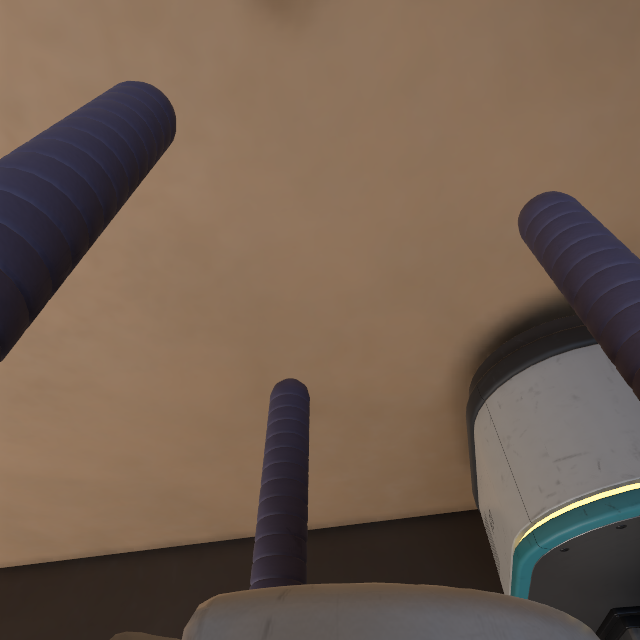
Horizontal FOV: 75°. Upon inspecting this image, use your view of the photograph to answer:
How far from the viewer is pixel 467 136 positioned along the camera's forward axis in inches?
15.20

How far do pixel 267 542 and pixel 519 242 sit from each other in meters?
0.441

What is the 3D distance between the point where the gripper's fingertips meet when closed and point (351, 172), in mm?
298

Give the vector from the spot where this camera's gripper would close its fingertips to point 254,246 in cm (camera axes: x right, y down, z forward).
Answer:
(-7.7, -6.2, 32.4)

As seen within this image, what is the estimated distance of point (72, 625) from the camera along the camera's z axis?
38.29 inches

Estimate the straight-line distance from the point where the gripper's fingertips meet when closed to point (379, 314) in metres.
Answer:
0.400

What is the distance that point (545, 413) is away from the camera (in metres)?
0.424

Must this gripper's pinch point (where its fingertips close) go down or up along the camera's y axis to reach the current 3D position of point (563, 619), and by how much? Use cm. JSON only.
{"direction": "down", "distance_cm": 5.1}

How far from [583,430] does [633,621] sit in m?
0.313

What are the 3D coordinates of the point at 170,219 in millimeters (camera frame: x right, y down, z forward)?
(-160, -107, 441)

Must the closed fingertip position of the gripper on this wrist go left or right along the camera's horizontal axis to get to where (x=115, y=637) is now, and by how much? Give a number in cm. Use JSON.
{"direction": "left", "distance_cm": 2.8}

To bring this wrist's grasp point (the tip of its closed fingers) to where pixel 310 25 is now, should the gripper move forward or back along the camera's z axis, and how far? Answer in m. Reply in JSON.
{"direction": "forward", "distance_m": 0.189}

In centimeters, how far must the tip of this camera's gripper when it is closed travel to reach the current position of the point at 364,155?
29.5

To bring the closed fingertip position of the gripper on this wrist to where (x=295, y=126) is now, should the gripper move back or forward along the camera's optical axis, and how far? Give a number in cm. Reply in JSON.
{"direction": "forward", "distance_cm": 24.0}

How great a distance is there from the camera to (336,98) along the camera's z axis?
364 millimetres

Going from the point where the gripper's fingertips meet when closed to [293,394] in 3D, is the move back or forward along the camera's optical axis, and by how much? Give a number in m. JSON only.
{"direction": "forward", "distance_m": 0.028}

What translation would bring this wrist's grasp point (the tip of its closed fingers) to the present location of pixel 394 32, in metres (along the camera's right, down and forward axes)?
(0.057, -0.211, 0.193)

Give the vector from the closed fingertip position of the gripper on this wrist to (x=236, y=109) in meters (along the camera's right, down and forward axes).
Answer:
(-0.078, -0.168, 0.230)

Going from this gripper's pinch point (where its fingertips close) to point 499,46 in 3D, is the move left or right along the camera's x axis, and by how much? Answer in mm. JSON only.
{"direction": "right", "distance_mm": 144}

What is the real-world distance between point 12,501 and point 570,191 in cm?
113.9
